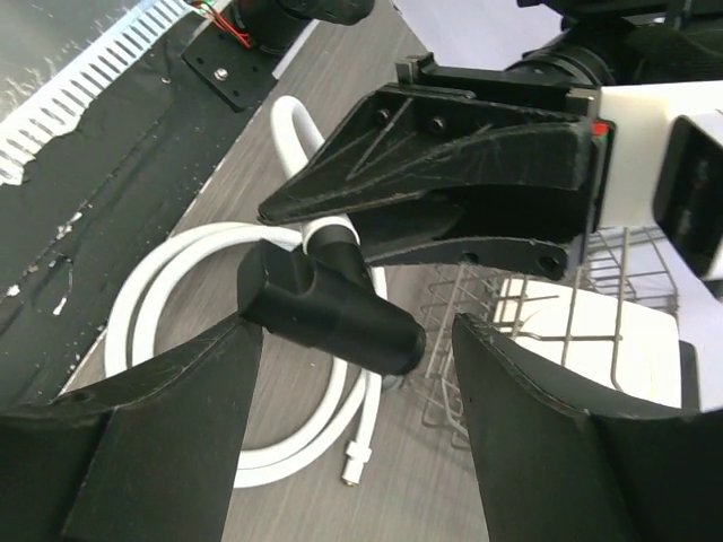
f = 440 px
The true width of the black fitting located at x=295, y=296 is 2.2 cm.
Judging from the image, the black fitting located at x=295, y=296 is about 6.4 cm long.
